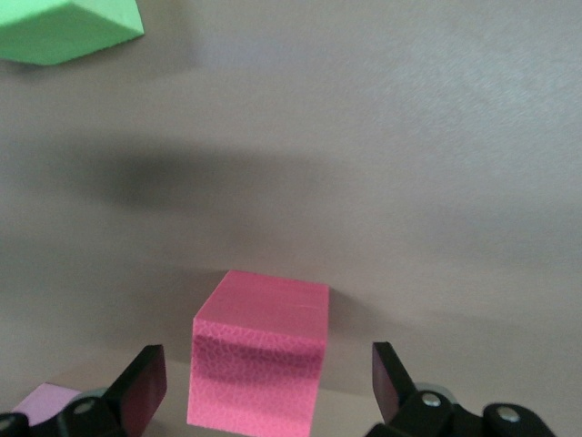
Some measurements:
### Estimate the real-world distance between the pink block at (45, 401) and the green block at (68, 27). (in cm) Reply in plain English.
roughly 23.7 cm

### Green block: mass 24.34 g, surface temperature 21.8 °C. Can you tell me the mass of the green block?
The green block has a mass of 24.34 g.

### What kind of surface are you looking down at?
It is a plain, smooth, greyish-beige surface.

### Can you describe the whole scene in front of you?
A bright pink block stands near the bottom centre of my view, between the two dark fingers of my gripper. Part of a green block shows in the top left corner, and a pale pinkish-purple block is partly hidden behind my left finger. The rest of the view is a plain greyish surface with soft shadows across it.

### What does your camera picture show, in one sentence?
It shows a few coloured blocks on a plain greyish surface, with my black gripper fingers at the bottom edge.

